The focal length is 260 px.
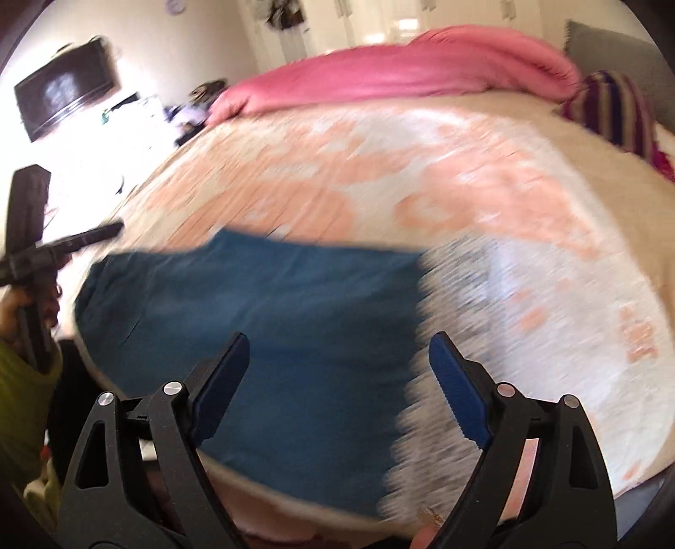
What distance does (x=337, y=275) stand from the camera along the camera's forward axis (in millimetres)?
220

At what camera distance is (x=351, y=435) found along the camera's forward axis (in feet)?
0.441

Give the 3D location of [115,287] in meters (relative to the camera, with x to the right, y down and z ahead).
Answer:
(-0.302, 0.025, 0.256)

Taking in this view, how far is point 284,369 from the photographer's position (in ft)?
0.568

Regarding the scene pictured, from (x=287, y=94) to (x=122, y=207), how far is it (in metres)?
0.646

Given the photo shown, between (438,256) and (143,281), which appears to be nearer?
(438,256)

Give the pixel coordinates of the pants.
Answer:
[274, 304]

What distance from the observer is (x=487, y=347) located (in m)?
0.153

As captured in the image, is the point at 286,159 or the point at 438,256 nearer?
the point at 438,256

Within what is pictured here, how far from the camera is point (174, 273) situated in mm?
266

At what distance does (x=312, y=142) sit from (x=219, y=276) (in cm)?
35.1

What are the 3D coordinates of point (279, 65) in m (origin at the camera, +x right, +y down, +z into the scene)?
(-0.766, -2.689, 2.579)

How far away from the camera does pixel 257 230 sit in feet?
1.019

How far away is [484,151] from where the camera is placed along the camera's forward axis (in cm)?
33.1

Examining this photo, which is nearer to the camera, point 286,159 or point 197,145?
point 286,159

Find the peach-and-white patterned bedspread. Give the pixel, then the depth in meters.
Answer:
(422, 169), 0.330 meters

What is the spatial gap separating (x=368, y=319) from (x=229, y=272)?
0.497 feet

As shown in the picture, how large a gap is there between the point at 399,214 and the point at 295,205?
0.450ft

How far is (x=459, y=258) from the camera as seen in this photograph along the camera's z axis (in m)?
0.213
